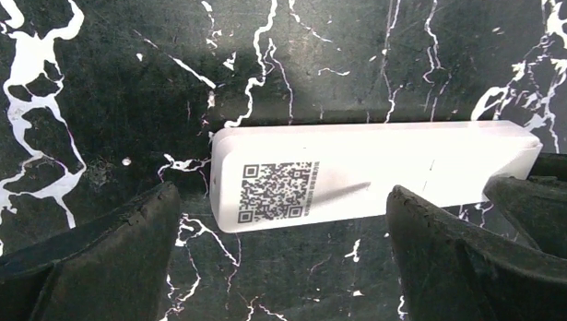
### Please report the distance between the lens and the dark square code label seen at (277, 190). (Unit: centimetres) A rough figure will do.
14 centimetres.

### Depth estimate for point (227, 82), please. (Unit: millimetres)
140 millimetres.

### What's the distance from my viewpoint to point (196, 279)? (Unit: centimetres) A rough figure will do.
19 centimetres.

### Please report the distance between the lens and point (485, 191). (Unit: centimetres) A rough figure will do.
18 centimetres.

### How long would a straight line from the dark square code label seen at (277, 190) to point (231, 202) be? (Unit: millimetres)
17 millimetres.

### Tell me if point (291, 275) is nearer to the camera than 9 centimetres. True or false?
False.

